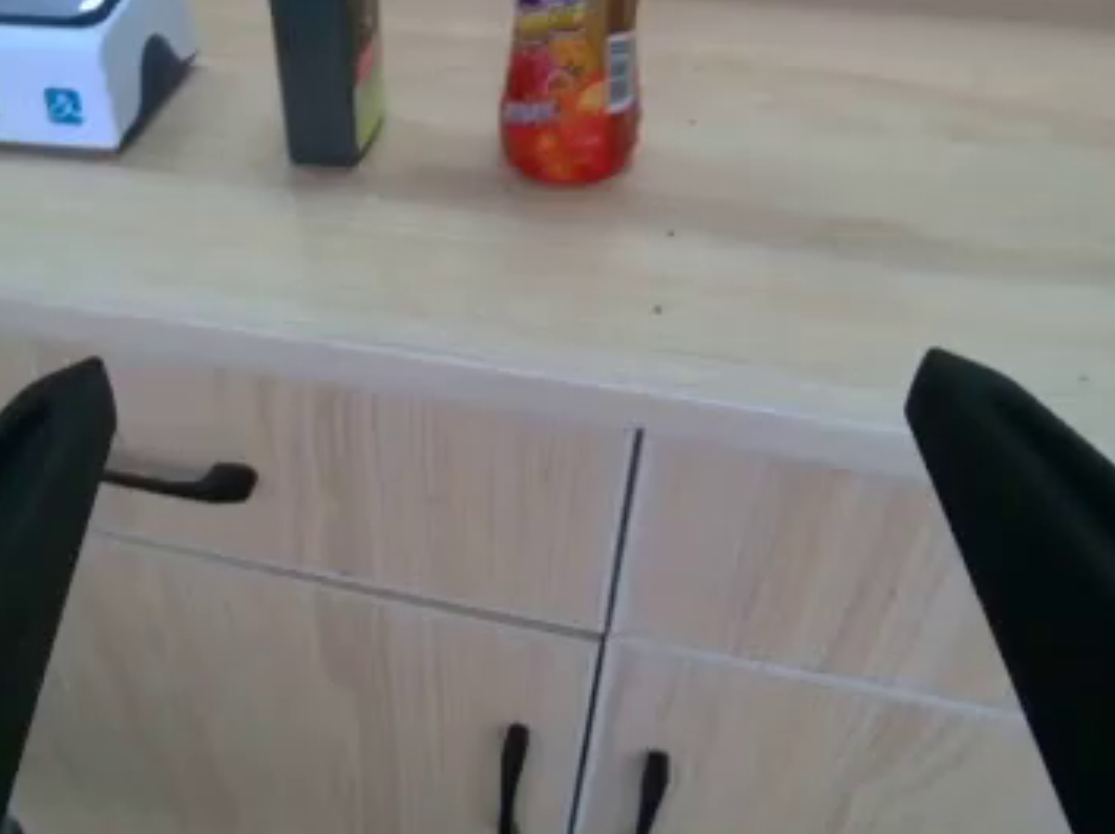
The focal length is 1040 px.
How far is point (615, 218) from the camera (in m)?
0.46
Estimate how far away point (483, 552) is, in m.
0.46
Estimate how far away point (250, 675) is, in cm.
60.4
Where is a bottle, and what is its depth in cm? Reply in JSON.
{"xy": [562, 86], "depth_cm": 43.9}
